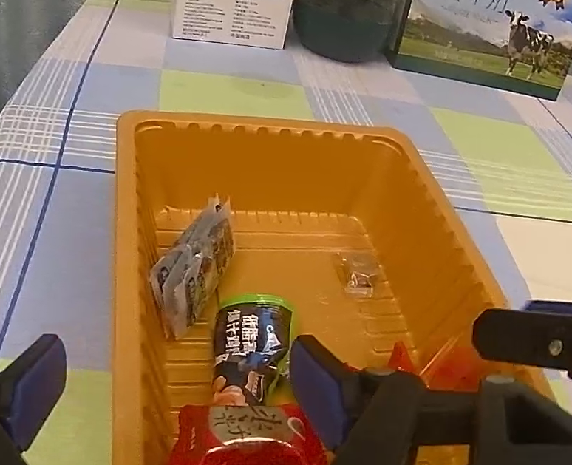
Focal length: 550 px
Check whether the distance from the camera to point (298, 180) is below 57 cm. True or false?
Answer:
true
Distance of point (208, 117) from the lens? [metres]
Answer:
0.37
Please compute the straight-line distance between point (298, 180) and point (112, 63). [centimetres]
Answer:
26
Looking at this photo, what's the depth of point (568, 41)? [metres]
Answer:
0.67
